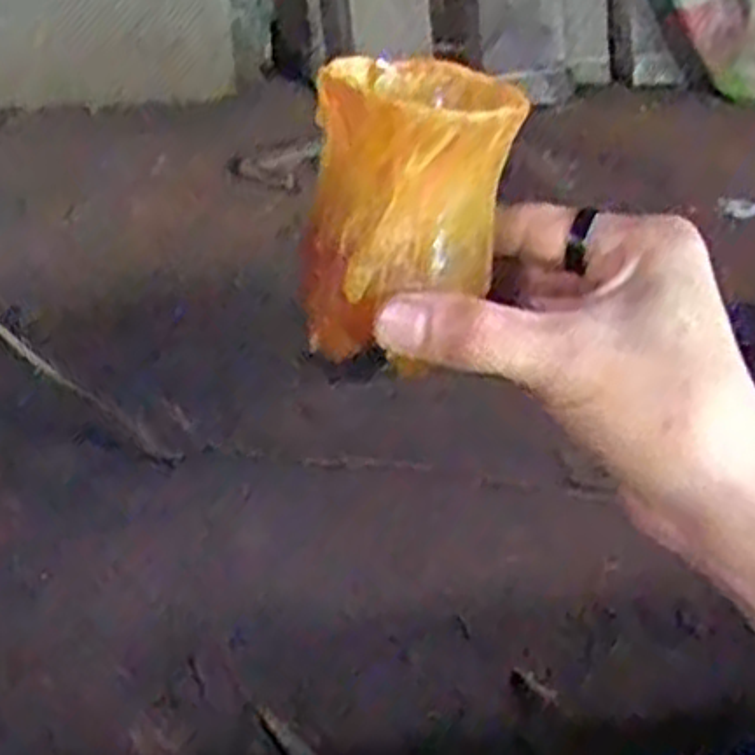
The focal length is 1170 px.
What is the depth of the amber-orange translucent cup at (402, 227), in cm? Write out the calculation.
Edges: (345, 56), (345, 360)
Real size ~ 9.0 cm
Apparent size = 360 - 56 = 304 px
Distance = focal length * real size / apparent size = 1170 * 9.0 / 304 = 34.6 cm
